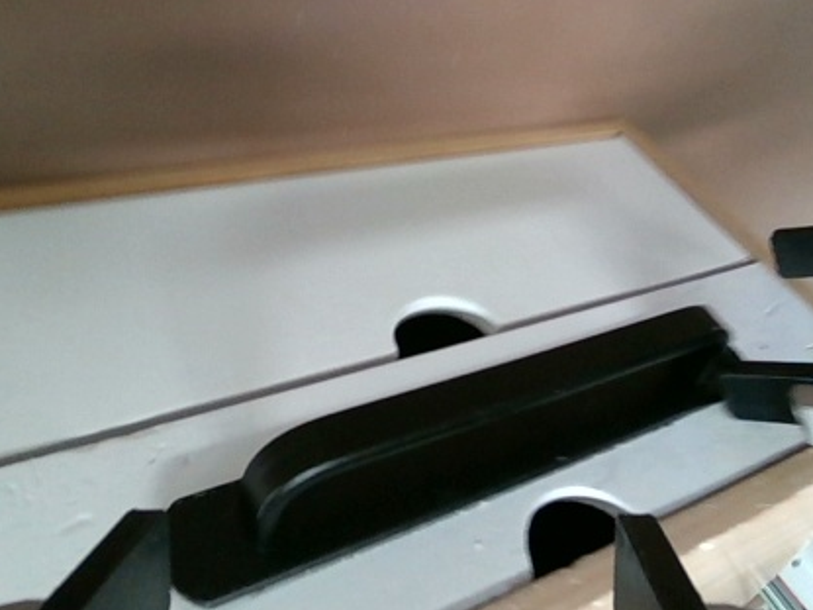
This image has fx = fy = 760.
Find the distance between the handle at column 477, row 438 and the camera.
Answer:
21.3 cm
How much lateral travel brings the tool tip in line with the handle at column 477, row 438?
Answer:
right 2.0 cm
